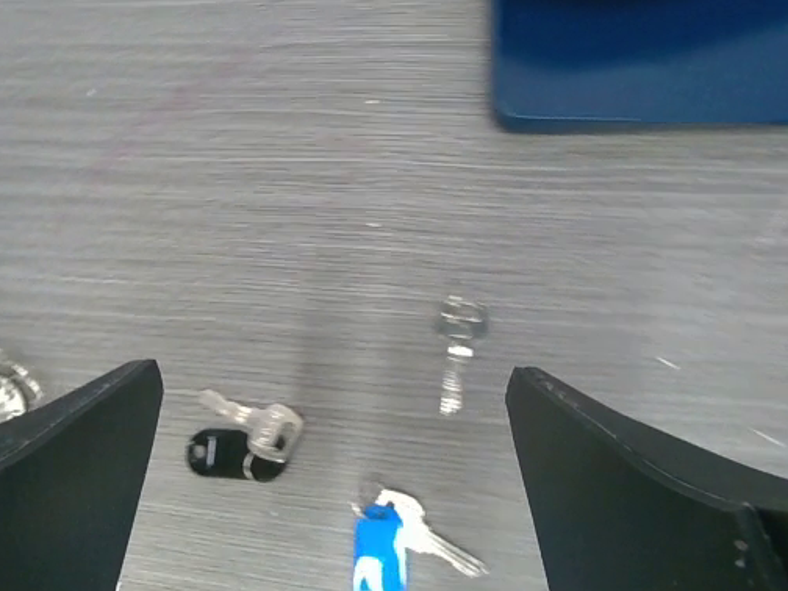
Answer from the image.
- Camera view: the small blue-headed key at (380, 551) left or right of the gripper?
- right
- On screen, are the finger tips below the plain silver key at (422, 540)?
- no
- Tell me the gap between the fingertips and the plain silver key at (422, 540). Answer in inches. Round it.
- approximately 6 in
